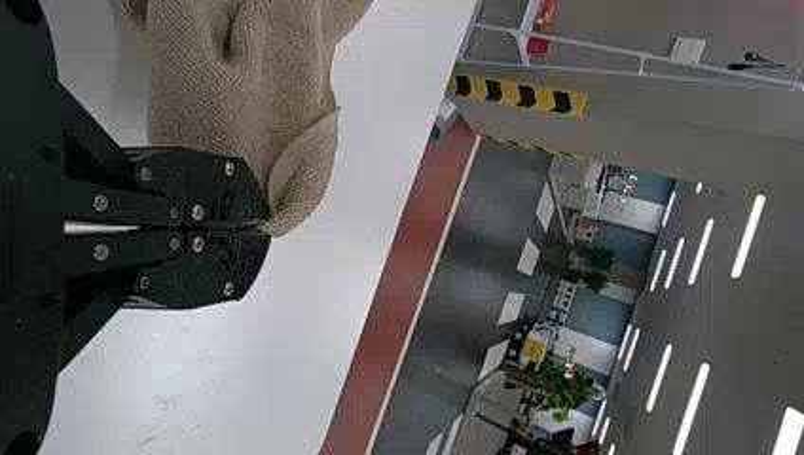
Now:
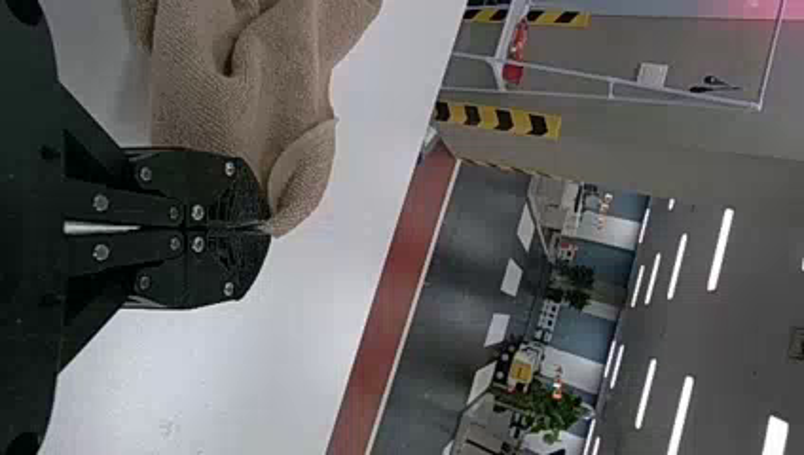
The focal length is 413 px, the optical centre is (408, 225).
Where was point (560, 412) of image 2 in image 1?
[571, 391]
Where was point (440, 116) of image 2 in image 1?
[460, 91]
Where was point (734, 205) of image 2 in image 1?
[766, 191]
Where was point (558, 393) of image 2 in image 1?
[570, 373]
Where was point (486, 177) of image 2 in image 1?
[506, 154]
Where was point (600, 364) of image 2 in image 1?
[614, 347]
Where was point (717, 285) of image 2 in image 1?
[742, 272]
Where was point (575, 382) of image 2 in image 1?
[588, 362]
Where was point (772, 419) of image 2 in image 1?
[789, 411]
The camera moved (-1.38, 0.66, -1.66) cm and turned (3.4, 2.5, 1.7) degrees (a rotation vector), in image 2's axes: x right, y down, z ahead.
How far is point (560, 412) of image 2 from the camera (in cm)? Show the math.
Same point in image 1: (571, 391)
Lens distortion: small
Without the rotation = (571, 391) rotated by (-3.4, -2.5, -1.7) degrees = (560, 412)
Disparity in x = 560 - 560 = 0 px, too small to triangulate
Depth by eye ≈ 814.8 cm
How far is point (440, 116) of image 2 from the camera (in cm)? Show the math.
Same point in image 1: (460, 91)
Lens distortion: small
Without the rotation = (460, 91) rotated by (-3.4, -2.5, -1.7) degrees = (437, 117)
Disparity in x = 437 - 440 = -3 px, too small to triangulate
Depth by eye ≈ 245.9 cm
